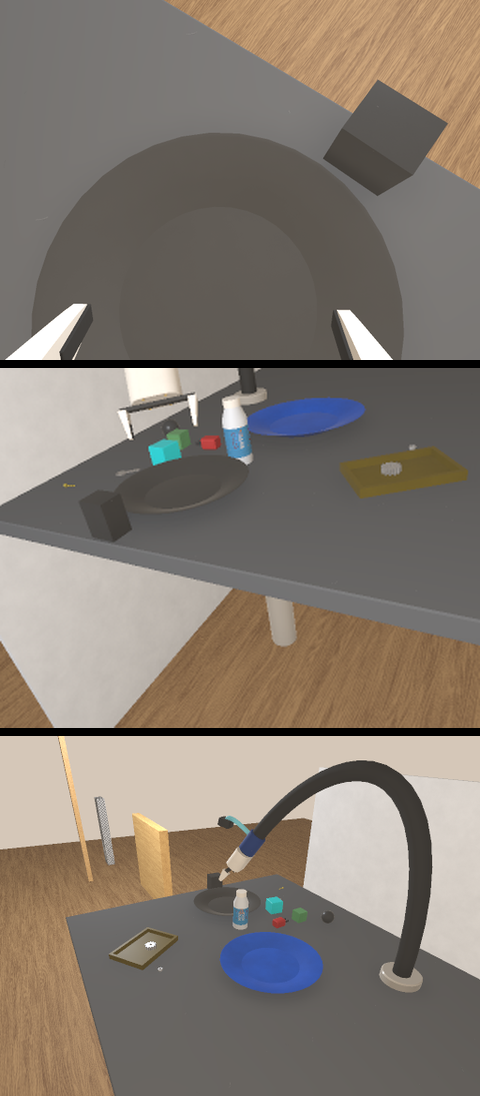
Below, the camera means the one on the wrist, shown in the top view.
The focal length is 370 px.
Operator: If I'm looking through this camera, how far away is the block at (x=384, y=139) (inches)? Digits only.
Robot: 8.0
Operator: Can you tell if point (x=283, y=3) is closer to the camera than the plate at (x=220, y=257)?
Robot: no
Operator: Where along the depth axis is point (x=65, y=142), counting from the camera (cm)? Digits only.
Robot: 27.3
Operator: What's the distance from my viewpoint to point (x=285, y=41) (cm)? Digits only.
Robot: 127.0
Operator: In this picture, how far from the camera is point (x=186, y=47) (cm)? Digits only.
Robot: 28.8
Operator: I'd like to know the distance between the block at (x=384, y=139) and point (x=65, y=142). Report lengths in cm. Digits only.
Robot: 21.9
